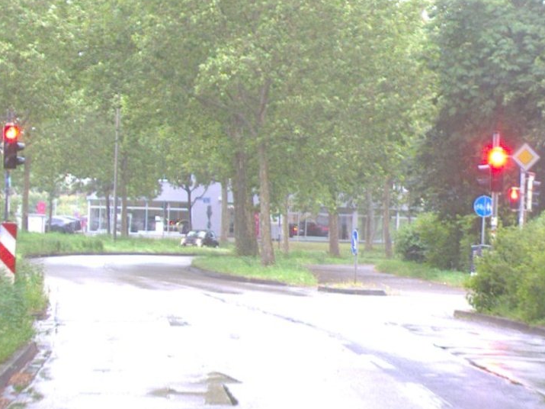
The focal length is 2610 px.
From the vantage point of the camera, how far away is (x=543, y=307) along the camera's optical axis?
132 ft

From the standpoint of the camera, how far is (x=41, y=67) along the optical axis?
8026 centimetres

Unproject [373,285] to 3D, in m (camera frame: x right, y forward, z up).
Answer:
(2.45, 62.96, -1.95)

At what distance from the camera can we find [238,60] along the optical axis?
79976 mm

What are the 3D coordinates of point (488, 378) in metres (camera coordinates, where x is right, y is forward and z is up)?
(2.05, 24.76, -1.65)

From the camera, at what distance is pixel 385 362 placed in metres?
26.6

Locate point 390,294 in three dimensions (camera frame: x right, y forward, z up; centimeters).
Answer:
(281, 6192, -210)

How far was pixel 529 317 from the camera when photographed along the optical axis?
4281 cm

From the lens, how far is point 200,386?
22.7 m

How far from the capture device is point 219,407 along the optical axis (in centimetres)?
1999

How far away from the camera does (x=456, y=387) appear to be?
75.3ft

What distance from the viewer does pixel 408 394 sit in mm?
21749
